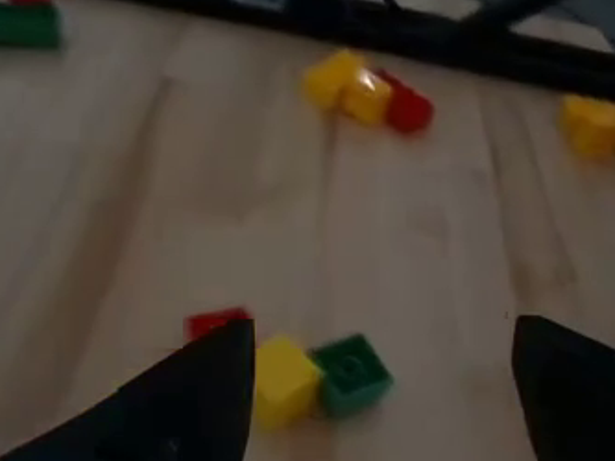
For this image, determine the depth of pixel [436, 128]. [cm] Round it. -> 52
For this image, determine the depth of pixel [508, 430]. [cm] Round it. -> 32
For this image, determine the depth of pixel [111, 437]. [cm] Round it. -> 6
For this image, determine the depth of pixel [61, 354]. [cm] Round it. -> 31
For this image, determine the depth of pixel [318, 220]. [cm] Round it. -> 41
